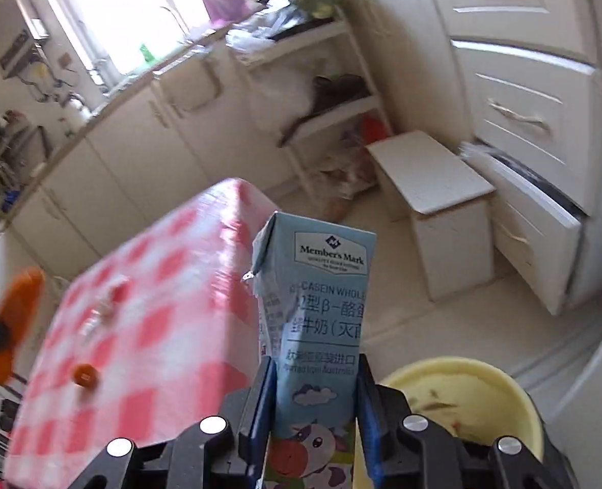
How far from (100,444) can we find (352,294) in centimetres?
30.3

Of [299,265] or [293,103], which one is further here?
[293,103]

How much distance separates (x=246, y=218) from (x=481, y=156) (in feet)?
1.523

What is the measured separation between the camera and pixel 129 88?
3.223 feet

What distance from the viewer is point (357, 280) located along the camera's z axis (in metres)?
0.102

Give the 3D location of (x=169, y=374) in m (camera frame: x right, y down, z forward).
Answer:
(-0.122, 0.115, 0.251)

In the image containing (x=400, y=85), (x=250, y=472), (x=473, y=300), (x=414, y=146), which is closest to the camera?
(x=250, y=472)

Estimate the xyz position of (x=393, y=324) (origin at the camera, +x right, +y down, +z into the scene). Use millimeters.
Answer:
(215, 182, 689)

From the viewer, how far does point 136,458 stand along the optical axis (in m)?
0.056

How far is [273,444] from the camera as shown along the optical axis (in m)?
0.084

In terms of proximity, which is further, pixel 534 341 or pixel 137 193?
pixel 137 193

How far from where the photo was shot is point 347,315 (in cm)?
9.7

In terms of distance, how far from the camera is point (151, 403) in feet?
0.765

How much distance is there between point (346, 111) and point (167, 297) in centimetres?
82.3

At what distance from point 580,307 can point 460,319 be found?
307mm

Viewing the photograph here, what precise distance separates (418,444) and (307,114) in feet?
3.154

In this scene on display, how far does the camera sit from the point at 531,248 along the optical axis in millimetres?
454

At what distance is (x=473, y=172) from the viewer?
1.842 ft

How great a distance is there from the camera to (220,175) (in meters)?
1.256

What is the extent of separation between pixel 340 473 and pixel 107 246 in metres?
1.605

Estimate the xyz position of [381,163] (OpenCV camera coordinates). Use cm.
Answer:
(19.0, -20.0, 72.7)

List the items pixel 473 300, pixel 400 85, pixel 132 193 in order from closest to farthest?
pixel 473 300, pixel 400 85, pixel 132 193

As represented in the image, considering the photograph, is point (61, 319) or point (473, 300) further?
point (473, 300)
